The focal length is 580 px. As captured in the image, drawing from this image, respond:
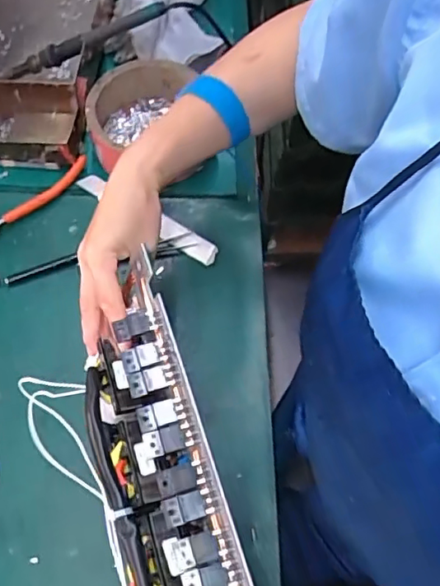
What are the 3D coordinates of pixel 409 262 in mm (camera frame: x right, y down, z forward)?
(80, -13, 257)

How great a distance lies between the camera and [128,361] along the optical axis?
37.7 centimetres

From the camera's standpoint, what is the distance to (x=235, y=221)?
57.2 cm

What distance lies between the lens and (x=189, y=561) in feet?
1.097

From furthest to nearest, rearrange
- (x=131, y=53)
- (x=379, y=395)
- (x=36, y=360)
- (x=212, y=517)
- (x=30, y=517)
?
(x=131, y=53), (x=36, y=360), (x=30, y=517), (x=212, y=517), (x=379, y=395)

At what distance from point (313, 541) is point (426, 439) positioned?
0.270 m

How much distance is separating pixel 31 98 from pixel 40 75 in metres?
0.064

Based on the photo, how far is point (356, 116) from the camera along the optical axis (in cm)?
37.3

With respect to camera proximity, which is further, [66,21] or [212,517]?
[66,21]

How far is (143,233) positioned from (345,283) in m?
0.183

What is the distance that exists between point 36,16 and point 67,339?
1.299 feet

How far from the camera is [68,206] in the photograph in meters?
0.560

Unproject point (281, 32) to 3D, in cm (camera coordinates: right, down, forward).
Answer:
(4.5, -19.5, 43.2)

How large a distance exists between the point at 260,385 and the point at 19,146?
1.057ft

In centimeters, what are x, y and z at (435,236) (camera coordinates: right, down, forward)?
(8.8, -2.4, 24.9)

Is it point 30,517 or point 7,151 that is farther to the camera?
point 7,151

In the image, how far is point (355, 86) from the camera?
0.354 m

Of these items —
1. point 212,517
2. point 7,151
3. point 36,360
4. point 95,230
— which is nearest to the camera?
point 212,517

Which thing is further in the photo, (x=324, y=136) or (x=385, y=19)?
(x=324, y=136)

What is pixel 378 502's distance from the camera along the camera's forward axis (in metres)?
0.278

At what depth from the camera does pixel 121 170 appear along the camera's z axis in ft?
1.363

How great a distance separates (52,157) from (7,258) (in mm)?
112

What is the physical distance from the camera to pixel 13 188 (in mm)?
566
